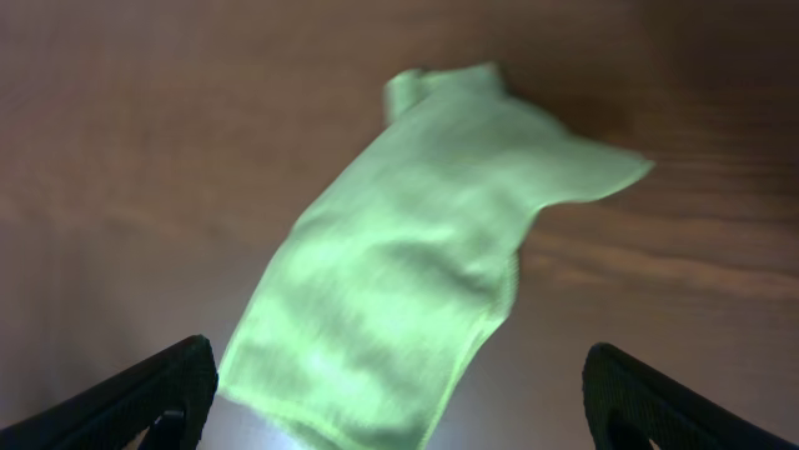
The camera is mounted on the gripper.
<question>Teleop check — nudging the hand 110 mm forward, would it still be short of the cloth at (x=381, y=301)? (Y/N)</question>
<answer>Y.</answer>
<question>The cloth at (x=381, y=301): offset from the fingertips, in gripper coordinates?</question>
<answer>1.0 cm left, 8.2 cm down and 14.3 cm forward.</answer>
